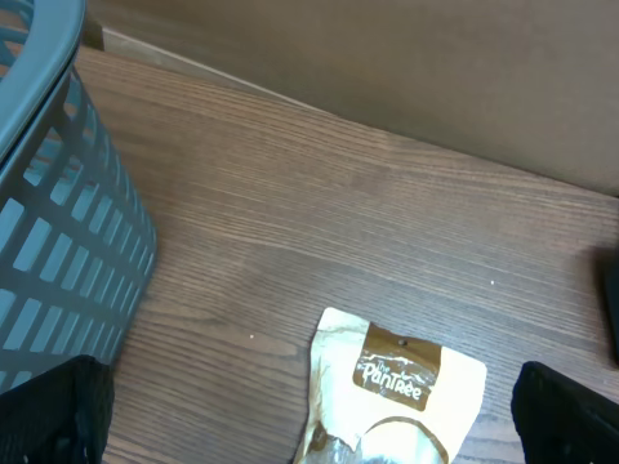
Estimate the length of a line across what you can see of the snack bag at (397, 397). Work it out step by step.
Physical size ≈ 15.1 cm
Endpoints: (308, 384), (480, 410)
Apparent size = √((480 - 308)² + (410 - 384)²) = 174 px
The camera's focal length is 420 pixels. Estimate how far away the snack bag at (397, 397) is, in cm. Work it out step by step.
Depth = focal length × physical size / apparent size = 420 × 15.1 / 174 = 36.4 cm
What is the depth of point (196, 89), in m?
0.490
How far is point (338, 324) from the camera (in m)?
0.392
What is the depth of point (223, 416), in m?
0.366
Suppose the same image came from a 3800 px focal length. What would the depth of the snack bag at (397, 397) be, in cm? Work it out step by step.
Depth = focal length × physical size / apparent size = 3800 × 15.1 / 174 = 329.8 cm
